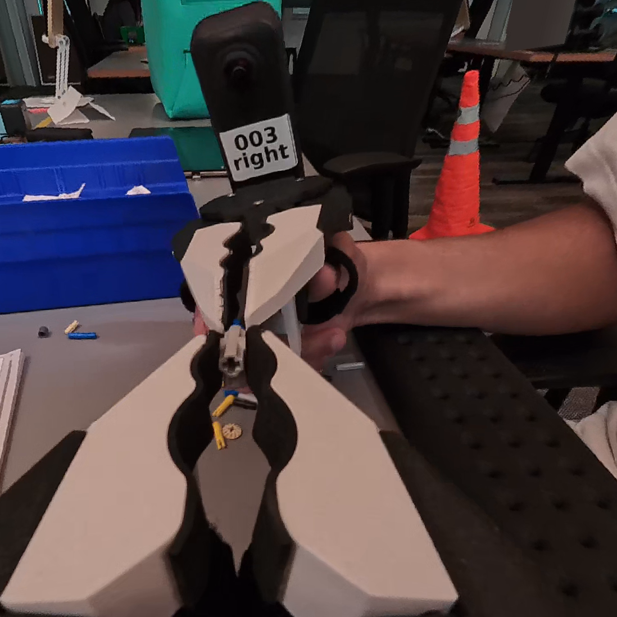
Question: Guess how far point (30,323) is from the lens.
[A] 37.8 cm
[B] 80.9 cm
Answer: [A] 37.8 cm

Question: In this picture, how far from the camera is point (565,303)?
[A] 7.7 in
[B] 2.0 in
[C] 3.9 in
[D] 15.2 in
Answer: [D] 15.2 in

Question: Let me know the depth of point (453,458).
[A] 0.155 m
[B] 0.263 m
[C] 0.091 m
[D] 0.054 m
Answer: [B] 0.263 m

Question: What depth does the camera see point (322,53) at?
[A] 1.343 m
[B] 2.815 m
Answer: [A] 1.343 m

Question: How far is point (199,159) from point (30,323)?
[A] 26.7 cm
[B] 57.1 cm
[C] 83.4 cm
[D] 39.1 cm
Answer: [B] 57.1 cm

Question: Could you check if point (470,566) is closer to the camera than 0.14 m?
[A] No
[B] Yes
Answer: [B] Yes

